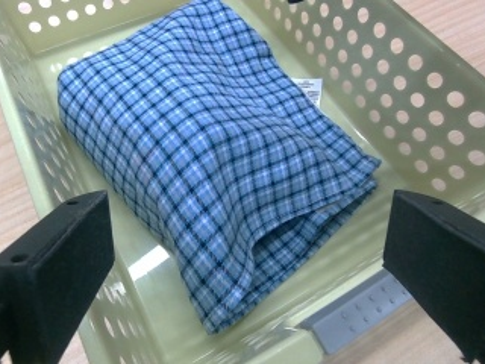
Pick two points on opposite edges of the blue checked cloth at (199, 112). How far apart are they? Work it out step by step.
Actual span ≈ 18.8 cm
Endpoints: (142, 30), (303, 261)
Span in pixels = √((303 − 142)² + (261 − 30)²) = 282 px
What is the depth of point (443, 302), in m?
0.075
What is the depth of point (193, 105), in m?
0.172
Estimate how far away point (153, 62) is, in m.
0.195
